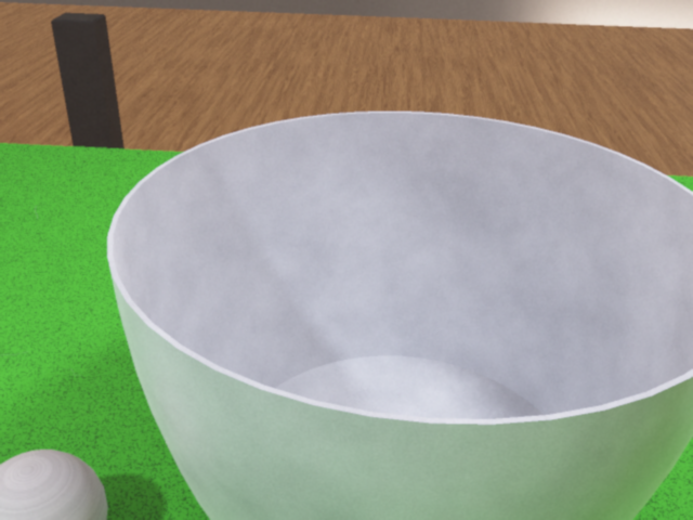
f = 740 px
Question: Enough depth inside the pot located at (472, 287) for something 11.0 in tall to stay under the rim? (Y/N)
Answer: N

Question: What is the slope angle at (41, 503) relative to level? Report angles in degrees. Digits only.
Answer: 36

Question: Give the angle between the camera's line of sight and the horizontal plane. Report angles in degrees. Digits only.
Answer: 30

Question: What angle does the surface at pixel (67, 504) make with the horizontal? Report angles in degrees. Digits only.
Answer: 49

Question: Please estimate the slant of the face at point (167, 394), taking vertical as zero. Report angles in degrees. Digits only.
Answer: 6

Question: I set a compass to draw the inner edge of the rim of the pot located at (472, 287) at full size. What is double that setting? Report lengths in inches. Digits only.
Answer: 10.0

